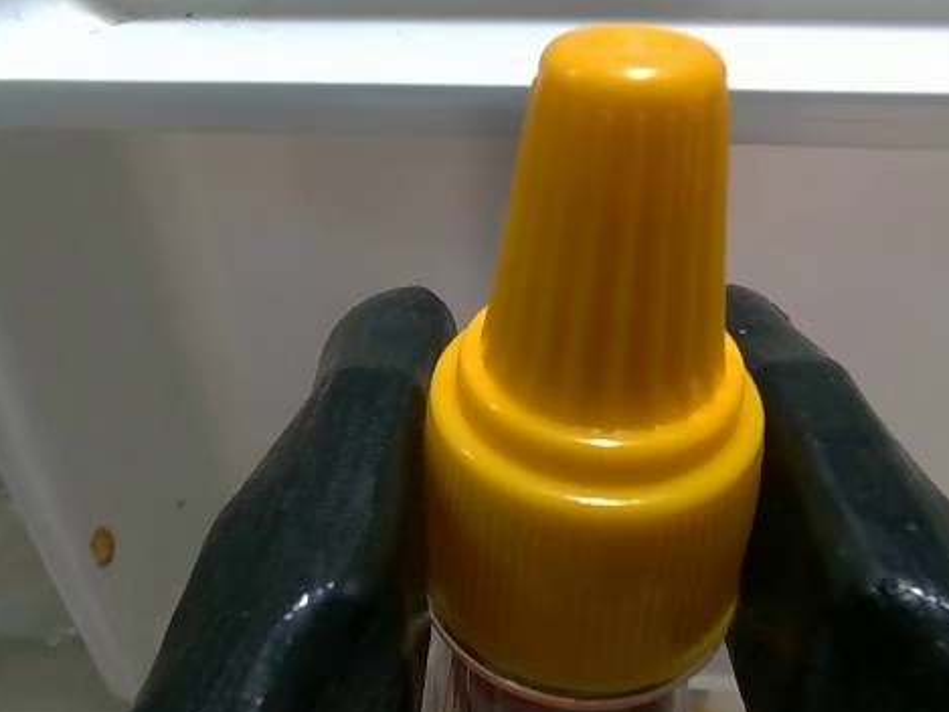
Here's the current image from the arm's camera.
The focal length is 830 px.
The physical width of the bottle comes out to 2.5 centimetres.
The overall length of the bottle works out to 5.4 centimetres.
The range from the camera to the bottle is 6.1 centimetres.
